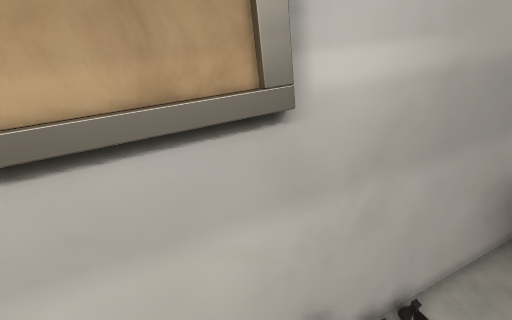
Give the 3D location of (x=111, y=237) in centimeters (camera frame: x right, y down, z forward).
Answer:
(-17.1, 9.2, 30.9)

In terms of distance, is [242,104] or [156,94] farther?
[242,104]

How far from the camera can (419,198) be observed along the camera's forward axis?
0.533 meters

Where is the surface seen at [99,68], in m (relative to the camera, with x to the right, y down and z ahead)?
(-0.150, -0.087, 0.249)

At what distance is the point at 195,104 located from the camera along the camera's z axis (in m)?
0.281

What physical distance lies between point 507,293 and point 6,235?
0.942 m

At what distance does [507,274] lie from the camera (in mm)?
659

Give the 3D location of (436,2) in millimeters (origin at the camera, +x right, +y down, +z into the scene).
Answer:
(282, -246, 408)

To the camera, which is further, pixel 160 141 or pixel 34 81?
pixel 160 141

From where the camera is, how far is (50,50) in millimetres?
231

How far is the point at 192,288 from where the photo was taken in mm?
375

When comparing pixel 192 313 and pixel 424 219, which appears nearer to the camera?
pixel 192 313

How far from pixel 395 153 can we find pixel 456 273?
1.520ft

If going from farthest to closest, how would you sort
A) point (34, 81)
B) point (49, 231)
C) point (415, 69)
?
point (415, 69) → point (49, 231) → point (34, 81)

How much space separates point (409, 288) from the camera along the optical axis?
617 mm

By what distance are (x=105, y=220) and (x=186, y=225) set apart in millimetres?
94

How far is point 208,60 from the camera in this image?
286 millimetres

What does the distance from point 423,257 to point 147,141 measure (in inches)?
25.39

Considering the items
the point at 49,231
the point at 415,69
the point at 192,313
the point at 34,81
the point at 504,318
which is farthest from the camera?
the point at 504,318

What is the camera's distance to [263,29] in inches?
11.33

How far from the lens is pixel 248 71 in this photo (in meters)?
0.307

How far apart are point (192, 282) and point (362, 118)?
0.356 m

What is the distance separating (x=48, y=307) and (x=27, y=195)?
141mm
